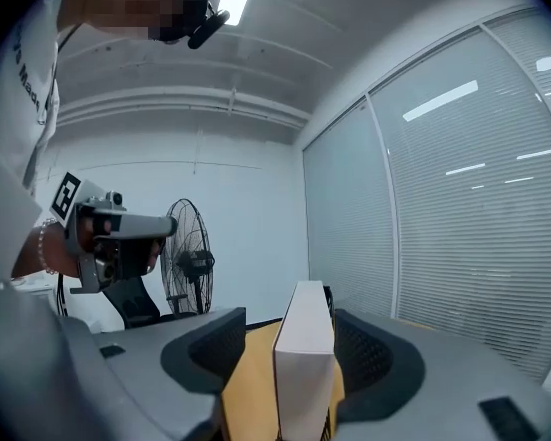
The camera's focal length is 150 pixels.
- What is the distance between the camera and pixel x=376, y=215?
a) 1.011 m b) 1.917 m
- a
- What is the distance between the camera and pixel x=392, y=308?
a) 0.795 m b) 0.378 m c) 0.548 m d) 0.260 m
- a
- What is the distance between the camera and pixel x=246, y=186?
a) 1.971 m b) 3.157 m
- a
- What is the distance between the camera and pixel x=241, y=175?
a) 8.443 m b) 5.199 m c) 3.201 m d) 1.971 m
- d
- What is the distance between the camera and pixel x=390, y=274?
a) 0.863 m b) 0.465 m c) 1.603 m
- a
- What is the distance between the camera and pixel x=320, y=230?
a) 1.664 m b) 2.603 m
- a
